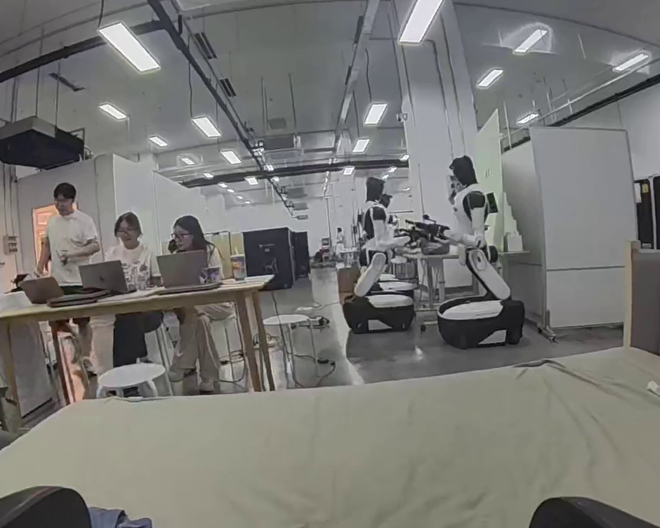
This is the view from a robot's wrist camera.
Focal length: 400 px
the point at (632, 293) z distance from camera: 1.2 m
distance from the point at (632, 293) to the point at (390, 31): 6.7 m
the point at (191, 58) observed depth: 4.7 m
